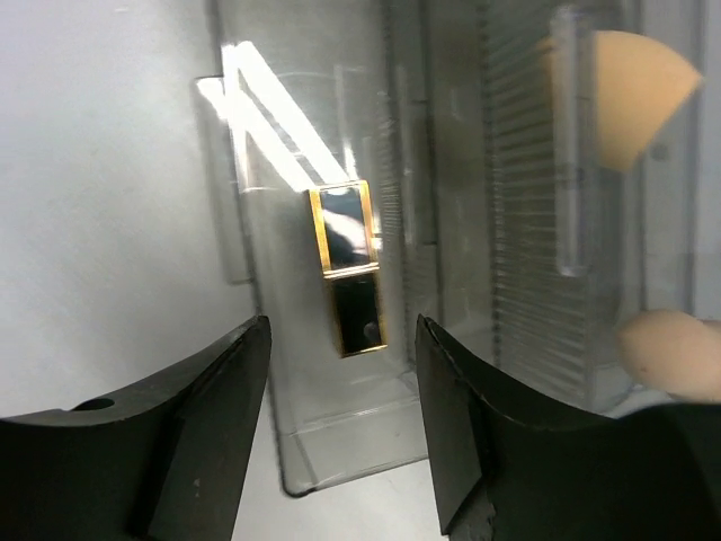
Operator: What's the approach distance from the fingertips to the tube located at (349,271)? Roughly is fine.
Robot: Around 0.04m.
